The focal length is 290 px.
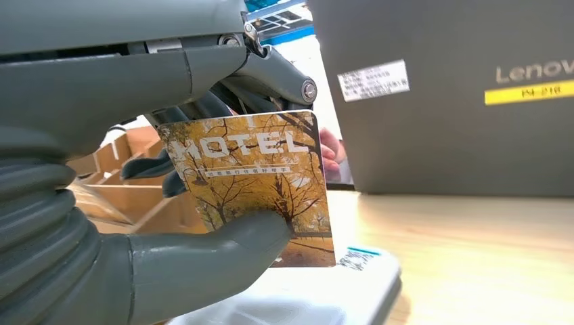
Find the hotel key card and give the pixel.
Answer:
(260, 196)

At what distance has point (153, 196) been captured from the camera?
0.175 meters
